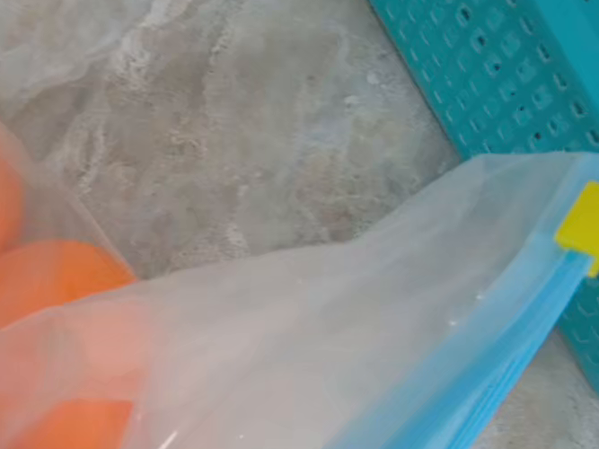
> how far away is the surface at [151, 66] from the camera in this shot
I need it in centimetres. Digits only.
28.8
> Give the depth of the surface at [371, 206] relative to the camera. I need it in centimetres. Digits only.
29.7
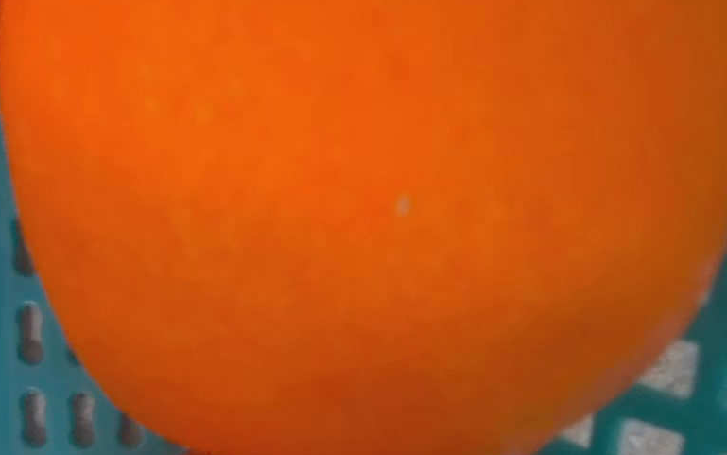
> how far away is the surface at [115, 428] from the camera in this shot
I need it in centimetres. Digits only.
11.7
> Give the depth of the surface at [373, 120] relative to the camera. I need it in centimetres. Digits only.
5.3
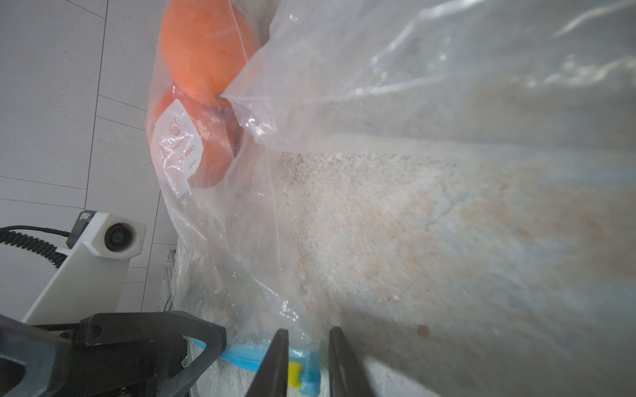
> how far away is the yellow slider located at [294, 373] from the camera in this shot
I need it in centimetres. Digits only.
10.4
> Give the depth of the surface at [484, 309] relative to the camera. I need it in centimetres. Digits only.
6.1
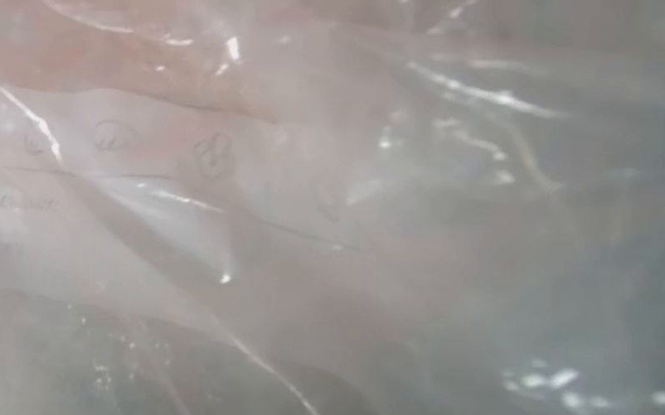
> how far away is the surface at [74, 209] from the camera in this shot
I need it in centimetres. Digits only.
12.1
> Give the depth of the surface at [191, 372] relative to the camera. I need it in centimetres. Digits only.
12.0
